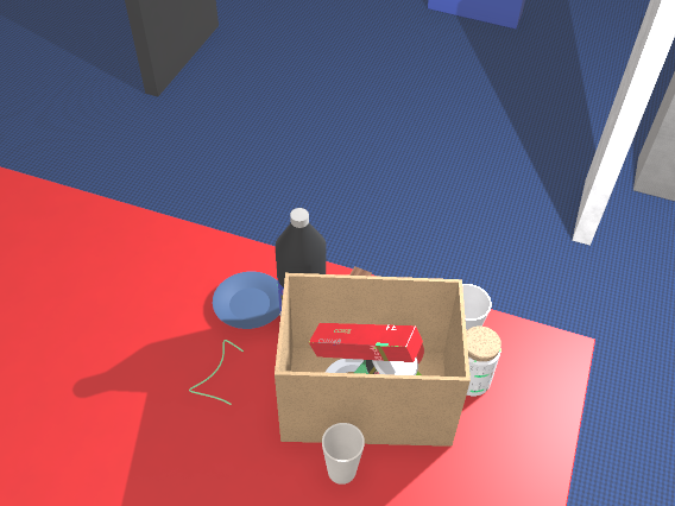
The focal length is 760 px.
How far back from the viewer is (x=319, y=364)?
1433 millimetres

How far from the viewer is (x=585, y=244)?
2.556 meters

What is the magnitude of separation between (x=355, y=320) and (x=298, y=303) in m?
0.111

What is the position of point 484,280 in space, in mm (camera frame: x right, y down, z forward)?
(475, 90, 2446)

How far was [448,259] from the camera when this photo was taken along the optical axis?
2503mm

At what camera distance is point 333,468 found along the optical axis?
4.037ft

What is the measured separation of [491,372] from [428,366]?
0.138 m

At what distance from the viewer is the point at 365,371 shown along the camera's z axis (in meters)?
1.347

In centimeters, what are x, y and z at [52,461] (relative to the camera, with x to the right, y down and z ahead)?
(-47.6, 35.0, 130.8)

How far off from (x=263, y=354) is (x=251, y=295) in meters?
0.142

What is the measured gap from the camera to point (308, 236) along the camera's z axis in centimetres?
127.7

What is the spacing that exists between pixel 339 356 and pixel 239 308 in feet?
1.020

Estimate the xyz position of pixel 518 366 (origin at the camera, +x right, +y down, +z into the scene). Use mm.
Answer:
(346, 217, 1436)

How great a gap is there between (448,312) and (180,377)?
1.656 feet

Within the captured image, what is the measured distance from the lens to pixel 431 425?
50.11 inches

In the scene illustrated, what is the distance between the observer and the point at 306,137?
2.888 metres

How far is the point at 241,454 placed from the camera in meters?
1.316

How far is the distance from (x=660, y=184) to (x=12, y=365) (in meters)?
2.185
